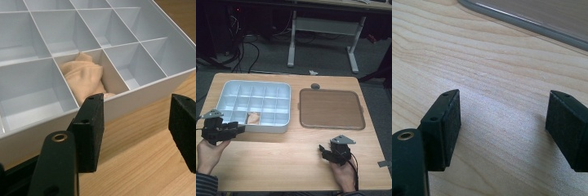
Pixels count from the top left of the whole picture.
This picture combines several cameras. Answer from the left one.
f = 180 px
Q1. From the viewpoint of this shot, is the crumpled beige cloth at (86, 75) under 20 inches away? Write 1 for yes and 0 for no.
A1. 1

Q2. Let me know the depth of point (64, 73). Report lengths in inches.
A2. 8.3

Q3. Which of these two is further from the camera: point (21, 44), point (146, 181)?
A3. point (21, 44)

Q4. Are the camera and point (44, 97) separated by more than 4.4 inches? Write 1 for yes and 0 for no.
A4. 1

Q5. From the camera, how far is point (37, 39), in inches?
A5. 9.2

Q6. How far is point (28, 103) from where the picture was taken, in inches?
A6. 8.7

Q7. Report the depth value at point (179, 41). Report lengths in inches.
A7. 9.9

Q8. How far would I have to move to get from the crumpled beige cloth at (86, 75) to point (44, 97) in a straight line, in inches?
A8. 2.5

